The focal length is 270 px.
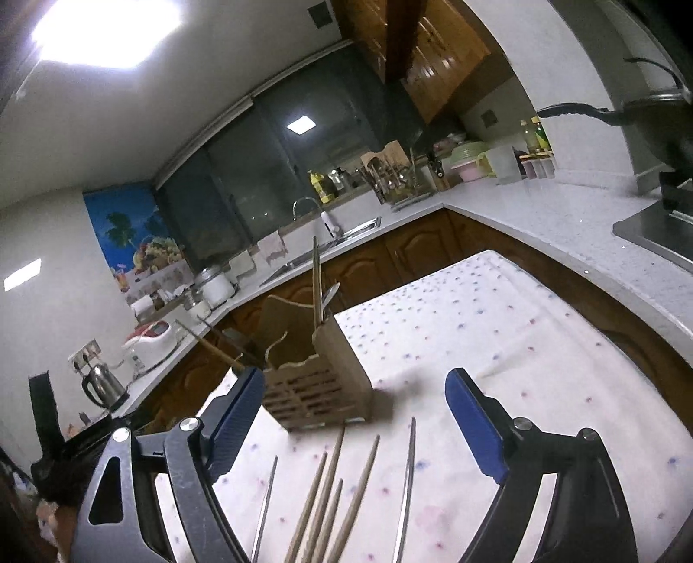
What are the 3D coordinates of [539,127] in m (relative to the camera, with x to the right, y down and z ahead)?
(0.745, -0.675, 0.699)

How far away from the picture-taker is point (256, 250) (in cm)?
200.3

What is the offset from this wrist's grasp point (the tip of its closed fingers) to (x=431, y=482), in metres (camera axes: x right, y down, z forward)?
(0.074, 0.138, 0.069)

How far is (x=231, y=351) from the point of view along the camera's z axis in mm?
1490

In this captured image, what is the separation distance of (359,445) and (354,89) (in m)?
2.19

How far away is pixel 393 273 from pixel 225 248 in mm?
1635

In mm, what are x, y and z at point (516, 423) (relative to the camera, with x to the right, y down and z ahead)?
(53, 41, 67)

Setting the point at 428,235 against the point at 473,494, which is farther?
the point at 428,235

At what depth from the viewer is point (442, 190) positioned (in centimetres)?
152.5

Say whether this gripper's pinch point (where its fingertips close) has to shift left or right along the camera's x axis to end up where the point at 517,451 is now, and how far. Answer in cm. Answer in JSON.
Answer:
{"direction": "right", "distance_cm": 4.7}

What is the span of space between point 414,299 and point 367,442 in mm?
341

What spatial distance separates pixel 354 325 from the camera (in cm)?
58.9

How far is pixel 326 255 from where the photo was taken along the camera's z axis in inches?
55.21

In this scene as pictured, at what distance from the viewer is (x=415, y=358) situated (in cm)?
38.8

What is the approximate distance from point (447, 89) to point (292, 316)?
1.24 metres

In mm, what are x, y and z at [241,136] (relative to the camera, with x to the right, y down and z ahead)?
(-939, -1366, 1822)

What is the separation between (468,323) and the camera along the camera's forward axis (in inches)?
15.36

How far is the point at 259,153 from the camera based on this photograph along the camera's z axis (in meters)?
1.87

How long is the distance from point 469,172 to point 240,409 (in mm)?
1678

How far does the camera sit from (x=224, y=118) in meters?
1.72

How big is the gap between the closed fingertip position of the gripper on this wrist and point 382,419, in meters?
0.22

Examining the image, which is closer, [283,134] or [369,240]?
[369,240]

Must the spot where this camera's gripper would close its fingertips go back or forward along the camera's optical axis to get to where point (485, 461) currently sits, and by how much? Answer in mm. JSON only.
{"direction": "back", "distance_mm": 63}

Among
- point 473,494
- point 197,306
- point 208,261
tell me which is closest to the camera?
point 473,494

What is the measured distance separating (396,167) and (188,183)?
75.66 inches

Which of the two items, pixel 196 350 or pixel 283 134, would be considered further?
pixel 283 134

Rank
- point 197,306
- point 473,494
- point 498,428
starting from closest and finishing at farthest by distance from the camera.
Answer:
point 498,428
point 473,494
point 197,306
